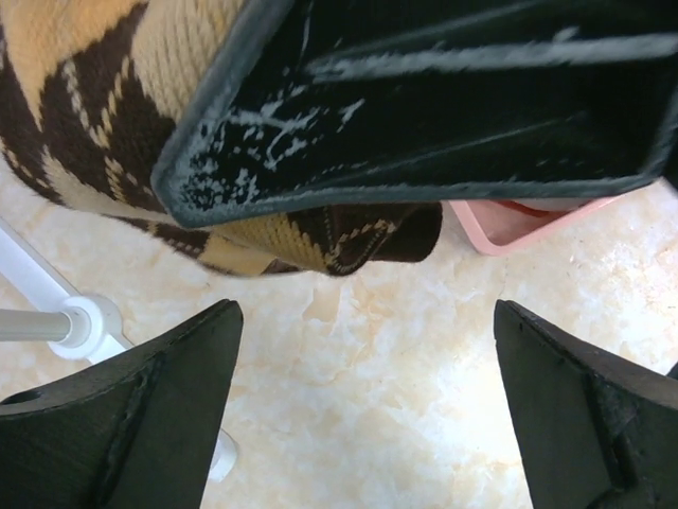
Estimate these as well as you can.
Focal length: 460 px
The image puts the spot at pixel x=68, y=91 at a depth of 80 mm.
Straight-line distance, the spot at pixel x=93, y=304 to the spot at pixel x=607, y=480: 432 mm.
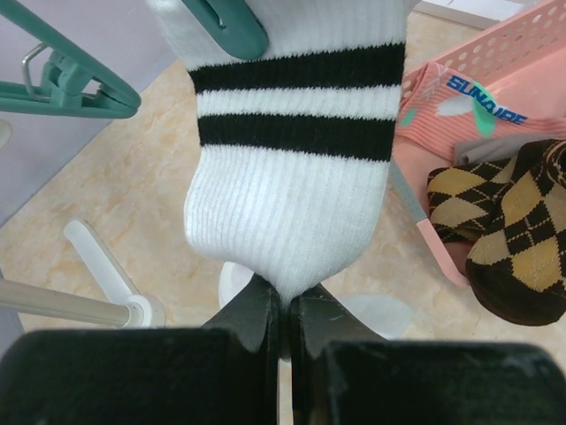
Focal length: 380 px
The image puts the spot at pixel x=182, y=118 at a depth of 565 mm.
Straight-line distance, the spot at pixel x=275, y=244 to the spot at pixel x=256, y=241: 6 mm.
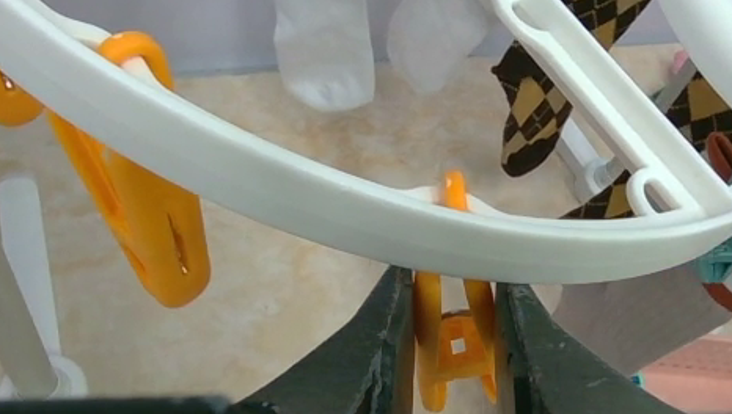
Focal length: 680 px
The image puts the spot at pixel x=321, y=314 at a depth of 595 mm.
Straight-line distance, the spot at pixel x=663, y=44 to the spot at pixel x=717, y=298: 682 mm.
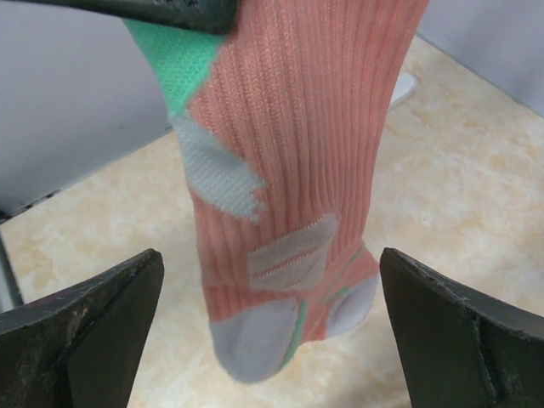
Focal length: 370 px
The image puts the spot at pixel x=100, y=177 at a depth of 516 mm.
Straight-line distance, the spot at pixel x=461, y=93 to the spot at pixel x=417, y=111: 82 mm.
